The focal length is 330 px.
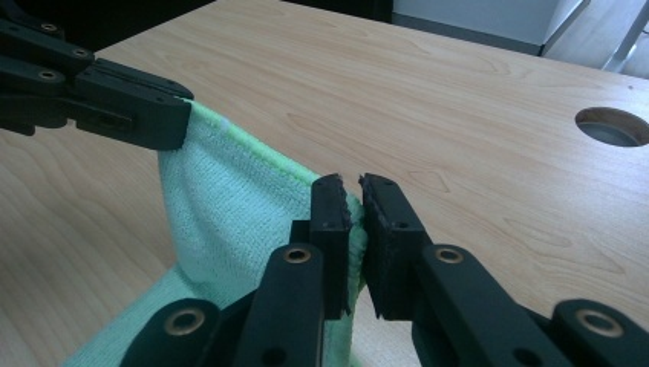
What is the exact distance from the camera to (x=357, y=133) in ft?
0.91

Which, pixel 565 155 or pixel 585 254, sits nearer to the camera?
pixel 585 254

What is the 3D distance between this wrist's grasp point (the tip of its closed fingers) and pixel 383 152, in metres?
0.15

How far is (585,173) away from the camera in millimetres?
226

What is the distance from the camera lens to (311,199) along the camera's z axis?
0.09 m

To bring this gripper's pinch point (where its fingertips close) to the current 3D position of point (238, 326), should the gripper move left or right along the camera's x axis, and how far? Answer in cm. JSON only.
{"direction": "left", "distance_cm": 2.4}

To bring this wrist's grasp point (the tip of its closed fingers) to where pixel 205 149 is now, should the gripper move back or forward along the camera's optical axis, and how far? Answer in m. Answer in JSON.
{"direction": "forward", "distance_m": 0.026}

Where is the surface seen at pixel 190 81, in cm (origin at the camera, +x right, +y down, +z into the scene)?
(-14.6, -11.1, 36.2)

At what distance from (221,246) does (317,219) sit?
0.05 meters

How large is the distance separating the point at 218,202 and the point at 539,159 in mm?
231

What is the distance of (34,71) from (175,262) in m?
0.13

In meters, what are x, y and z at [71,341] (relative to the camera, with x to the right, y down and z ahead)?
(-0.137, 0.086, 0.179)

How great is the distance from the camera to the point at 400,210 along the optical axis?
8.2 cm

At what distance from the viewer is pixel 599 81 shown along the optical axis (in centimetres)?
29.5

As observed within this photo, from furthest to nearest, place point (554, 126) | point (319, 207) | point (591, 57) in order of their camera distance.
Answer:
1. point (591, 57)
2. point (554, 126)
3. point (319, 207)

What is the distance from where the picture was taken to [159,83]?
0.475 ft

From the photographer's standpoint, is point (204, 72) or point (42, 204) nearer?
point (42, 204)

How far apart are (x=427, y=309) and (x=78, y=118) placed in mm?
139

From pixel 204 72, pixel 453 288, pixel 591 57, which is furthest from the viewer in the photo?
pixel 591 57

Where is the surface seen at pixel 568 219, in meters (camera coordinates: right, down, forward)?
(0.150, 0.022, 0.203)

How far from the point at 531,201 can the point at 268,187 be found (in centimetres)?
18.9

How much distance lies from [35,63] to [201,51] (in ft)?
0.99

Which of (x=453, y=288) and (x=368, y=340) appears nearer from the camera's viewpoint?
(x=453, y=288)

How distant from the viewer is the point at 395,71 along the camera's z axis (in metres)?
0.34

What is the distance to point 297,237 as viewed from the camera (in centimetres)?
8.0

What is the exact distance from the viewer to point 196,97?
0.34 meters

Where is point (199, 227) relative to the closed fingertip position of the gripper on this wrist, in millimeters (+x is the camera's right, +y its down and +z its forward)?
(-56, 10, 14)
